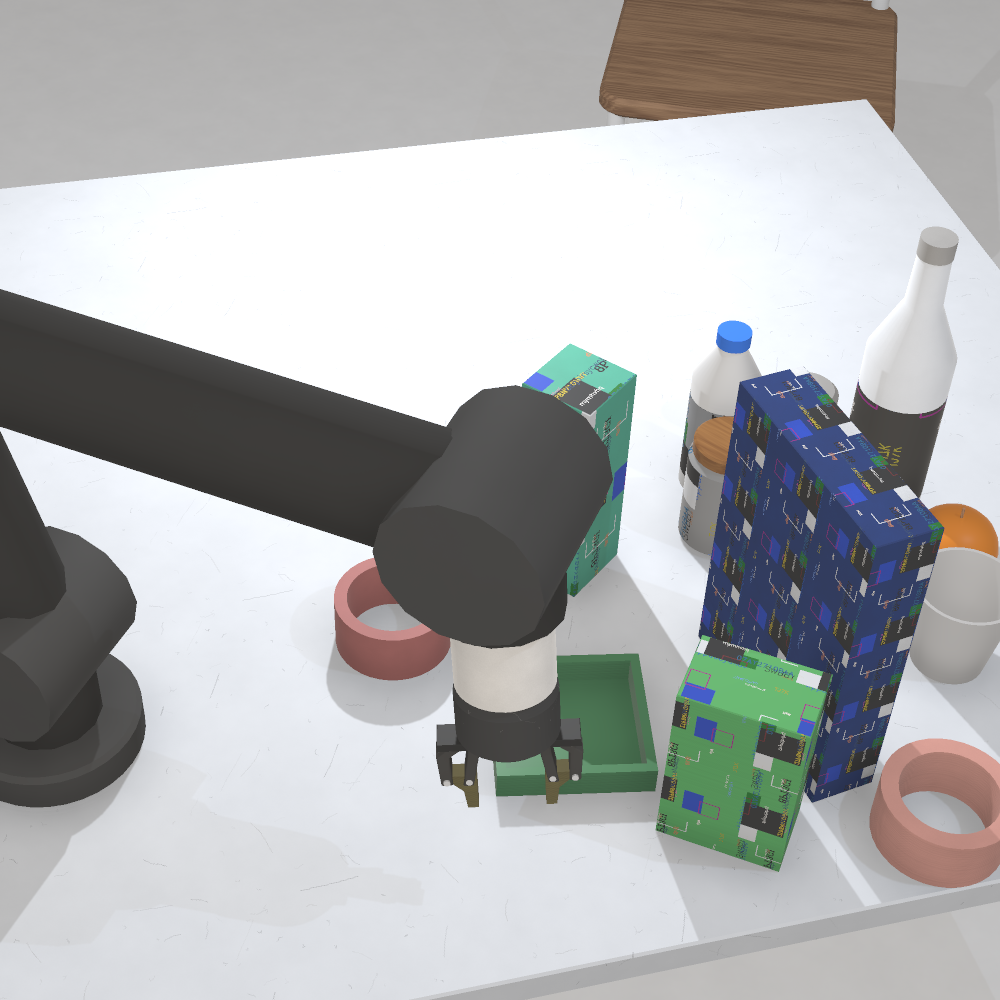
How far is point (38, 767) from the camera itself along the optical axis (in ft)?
4.238

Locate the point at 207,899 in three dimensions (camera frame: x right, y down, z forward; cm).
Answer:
(-21.2, 28.9, 125.3)

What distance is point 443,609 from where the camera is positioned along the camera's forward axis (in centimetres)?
102.8

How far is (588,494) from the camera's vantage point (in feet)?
3.401

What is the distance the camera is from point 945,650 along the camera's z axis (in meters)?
1.396

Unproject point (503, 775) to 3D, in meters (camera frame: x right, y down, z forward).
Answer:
(0.003, 0.209, 1.313)

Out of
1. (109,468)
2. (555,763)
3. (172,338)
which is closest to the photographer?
(555,763)

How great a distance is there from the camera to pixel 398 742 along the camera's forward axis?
4.479ft

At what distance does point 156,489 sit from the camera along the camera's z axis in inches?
61.82

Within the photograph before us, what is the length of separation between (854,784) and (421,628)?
361mm

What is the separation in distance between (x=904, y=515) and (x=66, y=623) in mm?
592

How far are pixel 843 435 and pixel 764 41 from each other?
1640 millimetres

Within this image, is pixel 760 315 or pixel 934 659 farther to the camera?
pixel 760 315

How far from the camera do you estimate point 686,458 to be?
157.2 cm

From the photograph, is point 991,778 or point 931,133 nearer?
point 991,778

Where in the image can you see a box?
(820, 563)

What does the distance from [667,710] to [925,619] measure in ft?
0.719

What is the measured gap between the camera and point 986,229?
10.418 feet
